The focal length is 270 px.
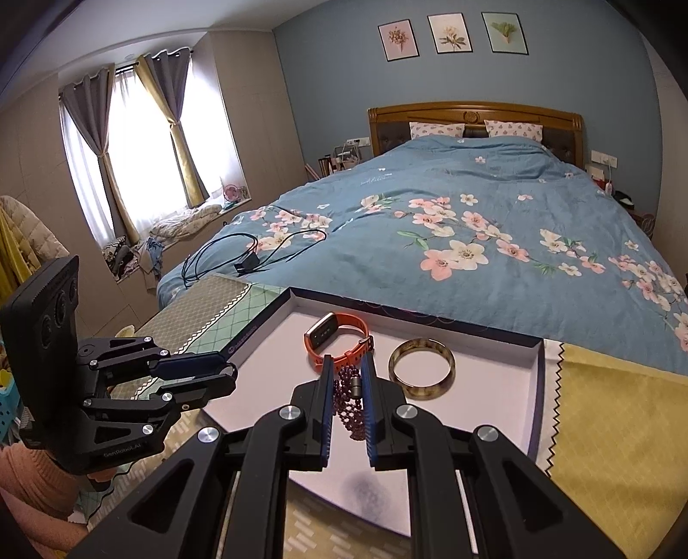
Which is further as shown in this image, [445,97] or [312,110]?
[312,110]

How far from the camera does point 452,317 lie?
1.297 ft

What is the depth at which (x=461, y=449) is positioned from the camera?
2.60 inches

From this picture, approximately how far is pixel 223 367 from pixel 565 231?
87.0cm

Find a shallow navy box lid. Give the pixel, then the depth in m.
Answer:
(540, 388), 0.160 m

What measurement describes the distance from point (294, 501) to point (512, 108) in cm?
225.5

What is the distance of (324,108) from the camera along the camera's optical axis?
7.030 feet

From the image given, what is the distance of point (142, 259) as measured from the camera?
1.557 metres

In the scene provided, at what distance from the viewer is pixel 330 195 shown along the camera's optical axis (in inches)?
44.37

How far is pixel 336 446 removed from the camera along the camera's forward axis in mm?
189

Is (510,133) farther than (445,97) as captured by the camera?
No

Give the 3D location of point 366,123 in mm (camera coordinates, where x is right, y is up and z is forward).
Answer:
(191, 1617, 2056)

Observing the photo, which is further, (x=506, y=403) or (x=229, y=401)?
(x=229, y=401)

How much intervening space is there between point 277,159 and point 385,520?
9.351 ft

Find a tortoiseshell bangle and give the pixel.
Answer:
(422, 369)

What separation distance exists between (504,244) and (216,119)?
2.603m

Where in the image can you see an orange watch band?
(340, 333)

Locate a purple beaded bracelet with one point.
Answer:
[349,400]

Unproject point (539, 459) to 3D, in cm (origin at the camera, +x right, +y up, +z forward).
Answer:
(14.9, -12.4, 13.2)

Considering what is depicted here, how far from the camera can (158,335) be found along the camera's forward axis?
0.357m

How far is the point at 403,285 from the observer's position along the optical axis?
0.459 meters
